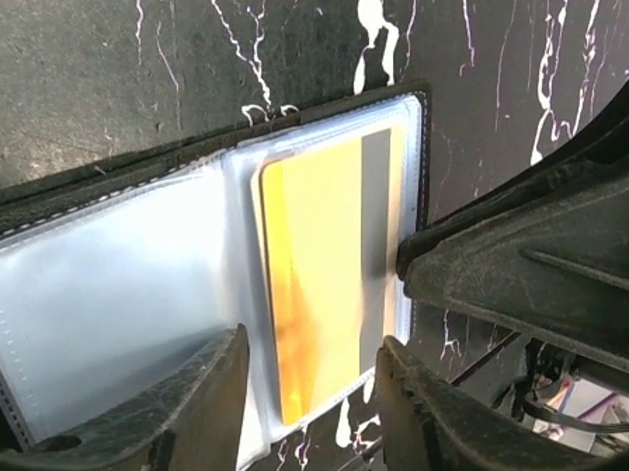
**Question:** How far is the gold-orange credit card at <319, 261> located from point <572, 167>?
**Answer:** Roughly 87 mm.

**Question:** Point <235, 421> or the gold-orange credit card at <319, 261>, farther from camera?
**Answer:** The gold-orange credit card at <319, 261>.

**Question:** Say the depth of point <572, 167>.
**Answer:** Roughly 176 mm.

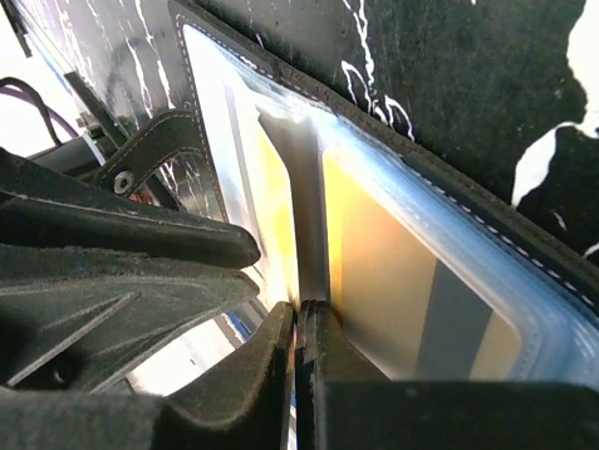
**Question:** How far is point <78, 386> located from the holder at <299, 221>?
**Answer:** Roughly 96 mm.

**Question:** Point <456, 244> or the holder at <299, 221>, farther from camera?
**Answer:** The holder at <299, 221>.

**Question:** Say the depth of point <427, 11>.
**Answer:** Roughly 75 mm.

